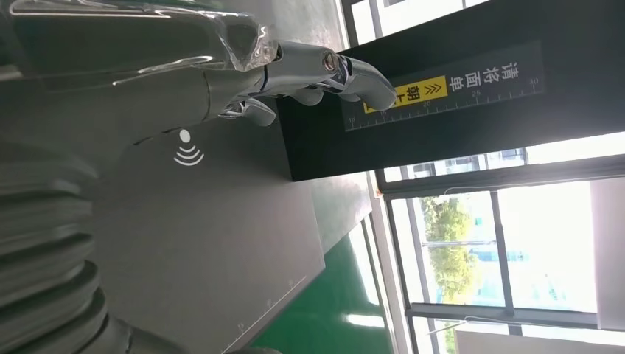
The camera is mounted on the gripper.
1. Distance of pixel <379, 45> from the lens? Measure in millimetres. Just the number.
380
